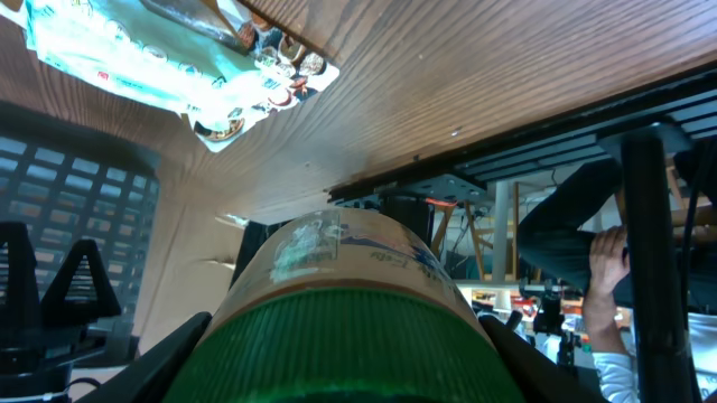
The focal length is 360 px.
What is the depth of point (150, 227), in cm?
51.1
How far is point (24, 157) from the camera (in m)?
0.429
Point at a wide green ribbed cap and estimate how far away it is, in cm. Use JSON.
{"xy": [329, 345], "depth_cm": 5.7}
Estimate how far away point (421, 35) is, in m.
0.231
